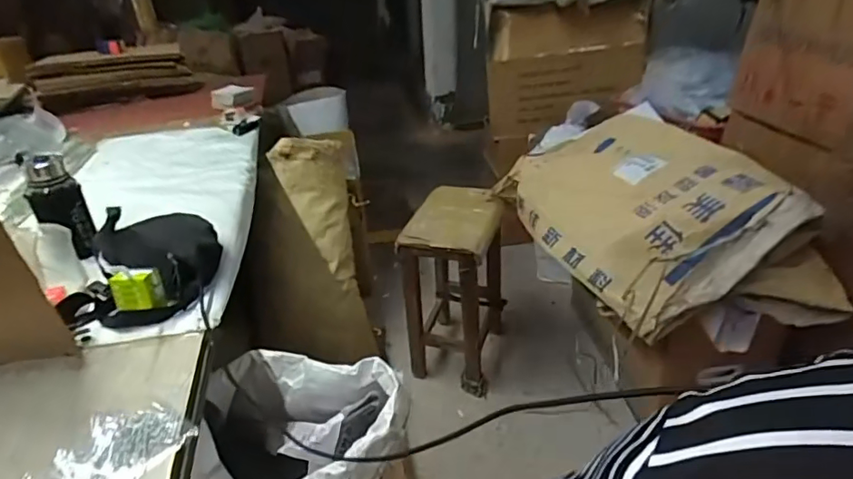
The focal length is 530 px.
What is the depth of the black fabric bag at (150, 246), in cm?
85.7
